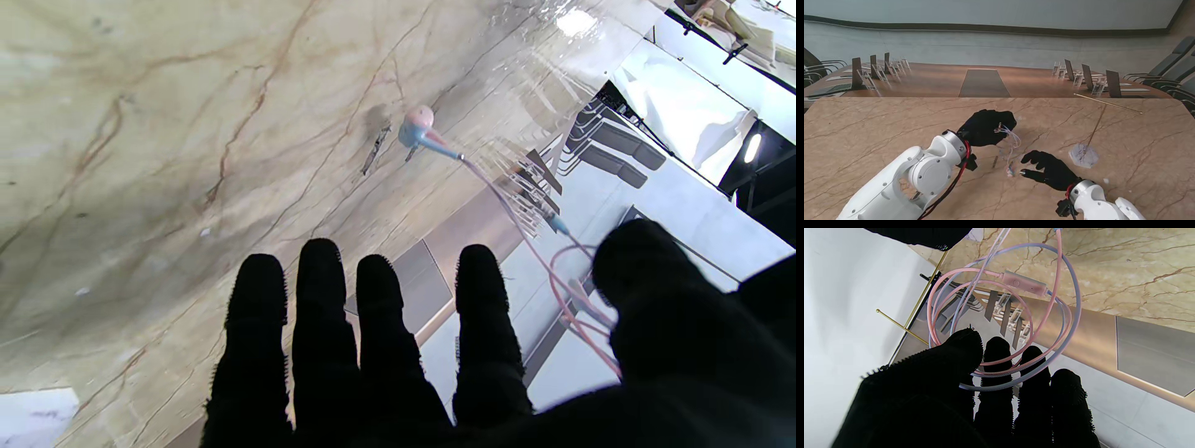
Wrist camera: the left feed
Between the earbud near [416, 129] and point [627, 78], what's closest to the camera?
the earbud near [416, 129]
Of point [340, 240] and point [56, 304], which sits deeper in the scene?
point [340, 240]
How far from the camera would you say point [102, 130] is?
9.7 centimeters
From the camera's viewpoint, is point [416, 86] closer in than point [131, 63]? (Y/N)
N
Distance of point [324, 38] from camera < 20 centimeters? (Y/N)
Y
